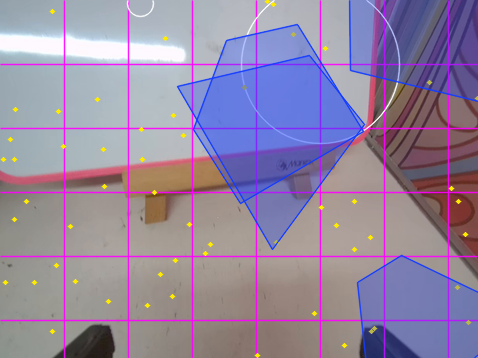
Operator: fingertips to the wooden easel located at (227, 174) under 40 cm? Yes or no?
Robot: Yes.
